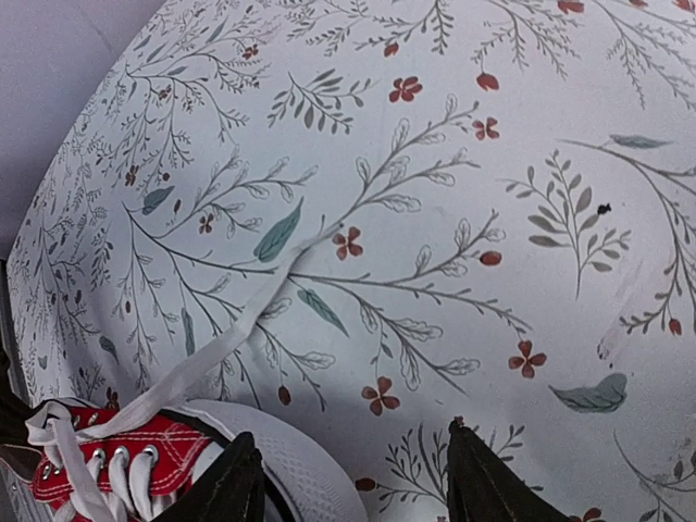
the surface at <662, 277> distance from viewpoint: 10 cm.
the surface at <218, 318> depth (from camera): 17 cm.
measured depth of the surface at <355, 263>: 15 cm.
